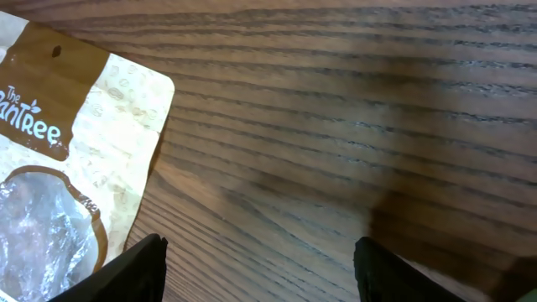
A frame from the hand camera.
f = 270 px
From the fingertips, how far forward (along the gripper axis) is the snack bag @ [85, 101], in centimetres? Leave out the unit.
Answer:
6.5
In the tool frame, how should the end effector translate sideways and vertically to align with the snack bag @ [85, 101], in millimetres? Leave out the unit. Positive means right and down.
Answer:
[-94, -36]
